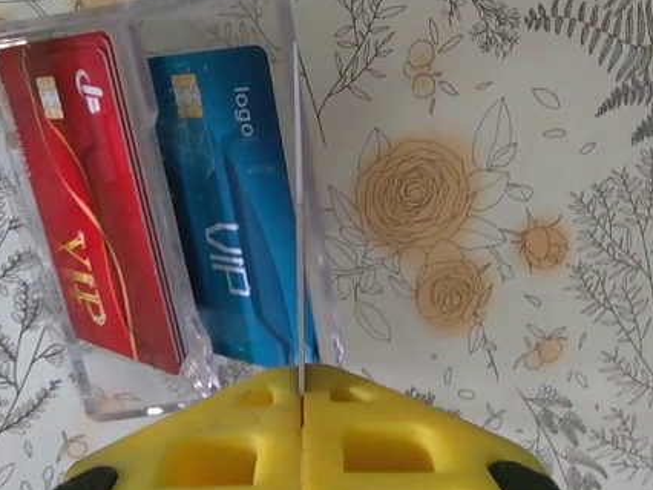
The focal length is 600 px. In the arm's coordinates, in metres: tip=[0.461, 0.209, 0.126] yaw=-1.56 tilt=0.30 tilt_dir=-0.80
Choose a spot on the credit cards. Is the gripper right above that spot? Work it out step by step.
Credit cards: at (223, 201)
Where the gripper would land: (246, 259)
Offset right in the image ≈ -0.005 m
Offset up in the image ≈ 0.014 m
Image right, in the arm's axes = (cos(yaw), sin(yaw)) = (cos(-1.56), sin(-1.56)) = (0.011, -1.000)
Image up, in the arm's axes = (-sin(yaw), cos(yaw)) = (1.000, 0.011)
Move = offset right × image right + offset up × image up = -0.005 × (0.011, -1.000) + 0.014 × (1.000, 0.011) = (0.014, 0.005) m
Goal = tip + move = (0.461, 0.209) + (0.014, 0.005) = (0.475, 0.214) m
Length of the move = √(0.014² + 0.005²) = 0.015 m
Lined up (within 0.02 m)? 0.015 < 0.02, so yes
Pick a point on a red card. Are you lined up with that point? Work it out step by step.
Red card: at (97, 198)
Where the gripper would land: (246, 259)
Offset right in the image ≈ -0.036 m
Offset up in the image ≈ 0.014 m
Image right, in the arm's axes = (cos(yaw), sin(yaw)) = (cos(-1.56), sin(-1.56)) = (0.011, -1.000)
Image up, in the arm's axes = (-sin(yaw), cos(yaw)) = (1.000, 0.011)
Move = offset right × image right + offset up × image up = -0.036 × (0.011, -1.000) + 0.014 × (1.000, 0.011) = (0.014, 0.036) m
Goal = tip + move = (0.461, 0.209) + (0.014, 0.036) = (0.475, 0.245) m
Length of the move = √(0.014² + 0.036²) = 0.039 m
Lined up (within 0.02 m)? 0.039 ≥ 0.02, so no
